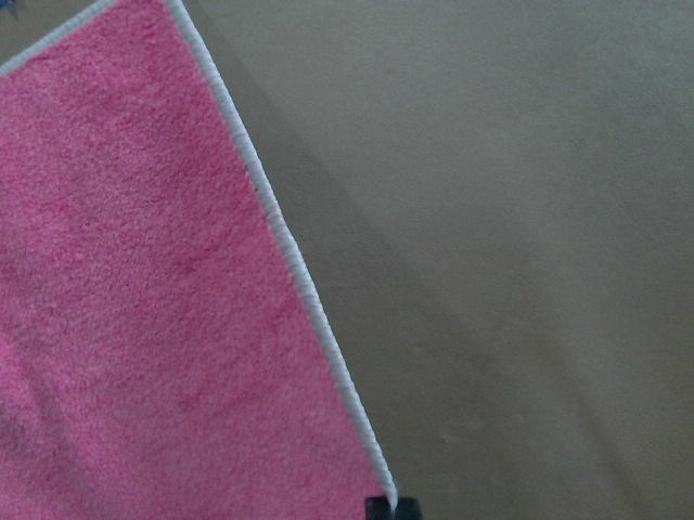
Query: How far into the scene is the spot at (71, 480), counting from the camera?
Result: Its depth is about 21.0 centimetres.
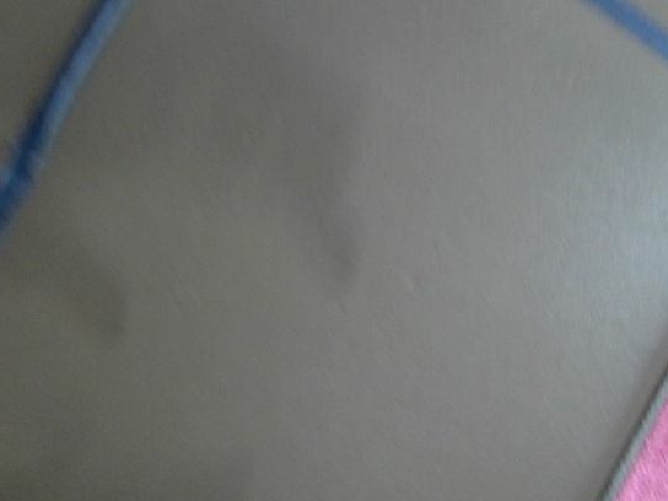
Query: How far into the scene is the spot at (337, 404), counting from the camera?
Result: Its depth is about 22.7 centimetres.
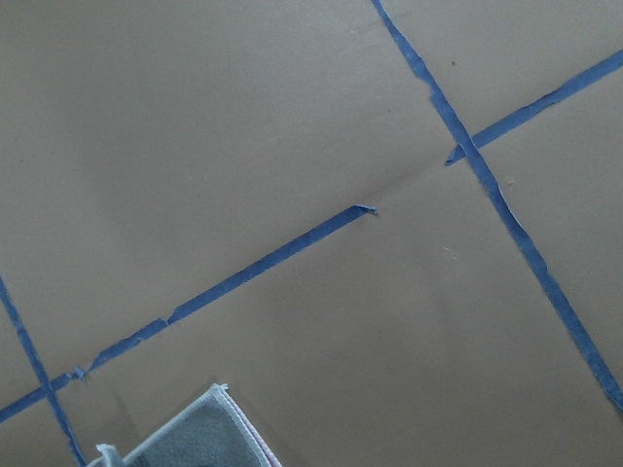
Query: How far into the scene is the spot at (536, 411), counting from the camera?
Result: Its depth is about 31.0 centimetres.
